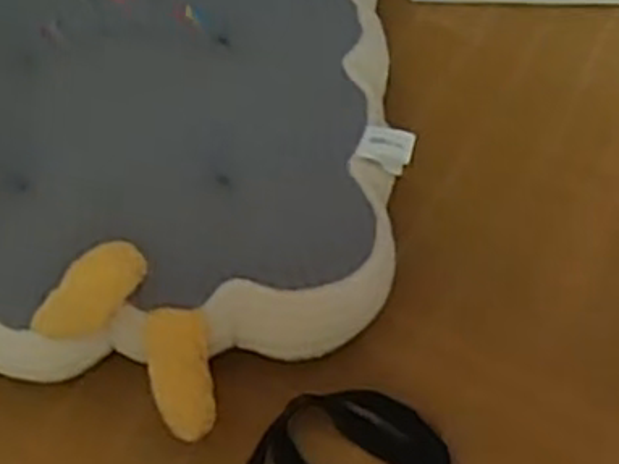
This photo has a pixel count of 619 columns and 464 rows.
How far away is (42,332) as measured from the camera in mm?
713

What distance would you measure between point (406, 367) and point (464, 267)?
0.300 ft

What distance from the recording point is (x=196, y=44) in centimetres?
83.8

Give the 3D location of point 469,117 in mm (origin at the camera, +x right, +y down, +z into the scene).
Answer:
(132, -94, 835)

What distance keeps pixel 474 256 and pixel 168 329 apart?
23.6 cm

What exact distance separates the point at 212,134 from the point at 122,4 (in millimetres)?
140

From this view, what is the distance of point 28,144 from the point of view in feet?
2.678

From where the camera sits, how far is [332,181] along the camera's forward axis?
775mm

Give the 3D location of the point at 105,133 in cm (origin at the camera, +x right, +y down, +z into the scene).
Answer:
(-15.5, -7.6, 80.8)

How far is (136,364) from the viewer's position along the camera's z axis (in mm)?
740

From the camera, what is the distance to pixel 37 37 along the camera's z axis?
84.5 cm

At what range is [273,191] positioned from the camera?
0.775 m

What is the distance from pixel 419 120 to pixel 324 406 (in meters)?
0.253

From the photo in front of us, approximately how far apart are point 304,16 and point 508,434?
372 mm

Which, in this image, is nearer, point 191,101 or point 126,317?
point 126,317

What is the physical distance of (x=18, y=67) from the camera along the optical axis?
0.840 meters

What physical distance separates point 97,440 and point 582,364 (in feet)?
1.152

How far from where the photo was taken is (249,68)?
82.5cm

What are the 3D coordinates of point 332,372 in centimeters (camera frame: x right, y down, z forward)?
(1.7, 10.2, 73.8)
